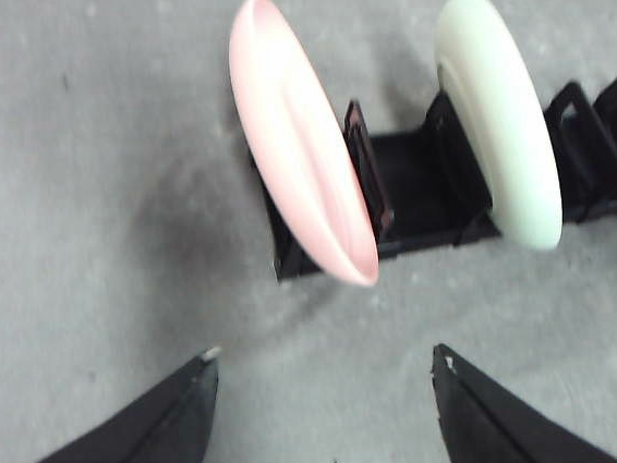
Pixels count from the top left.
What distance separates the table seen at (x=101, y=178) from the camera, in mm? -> In camera coordinates, the table seen at (x=101, y=178) has a depth of 407 millimeters.
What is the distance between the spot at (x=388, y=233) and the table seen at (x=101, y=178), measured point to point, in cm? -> The spot at (x=388, y=233) and the table seen at (x=101, y=178) sit about 23.7 centimeters from each other.
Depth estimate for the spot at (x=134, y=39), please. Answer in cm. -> The z-distance from the camera to the spot at (x=134, y=39) is 46.9 centimeters.
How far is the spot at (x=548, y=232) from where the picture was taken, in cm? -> The camera sees the spot at (x=548, y=232) at a depth of 32.7 centimeters.
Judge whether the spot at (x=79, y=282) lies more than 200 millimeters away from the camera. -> Yes
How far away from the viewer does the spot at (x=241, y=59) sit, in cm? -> The range from the camera to the spot at (x=241, y=59) is 27.4 centimeters.
